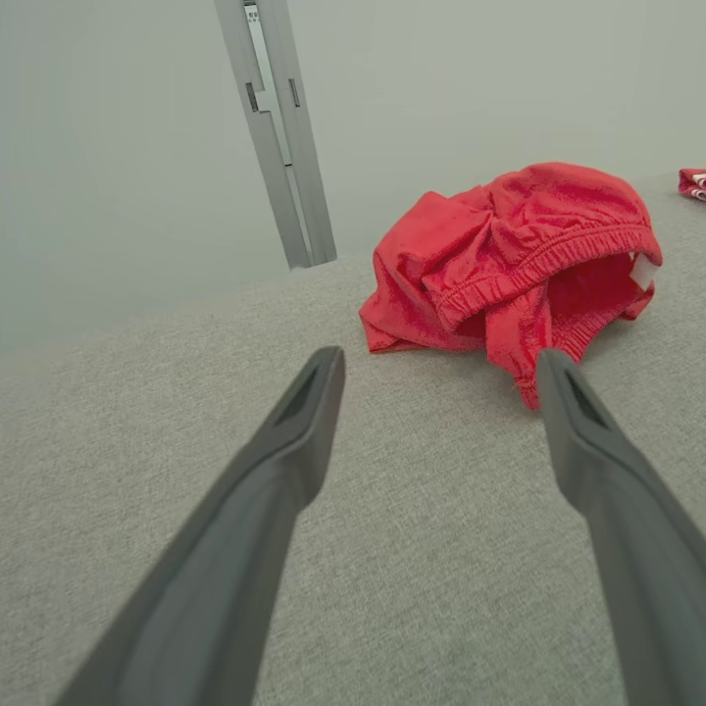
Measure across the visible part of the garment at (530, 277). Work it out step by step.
Actual size ≈ 15.8 cm
Endpoints: (391, 228), (637, 315)
Size in the image = sqrt((637 - 391)^2 + (315 - 228)^2) = 261 px
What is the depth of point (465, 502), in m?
0.210
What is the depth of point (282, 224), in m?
0.717
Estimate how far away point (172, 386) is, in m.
0.295
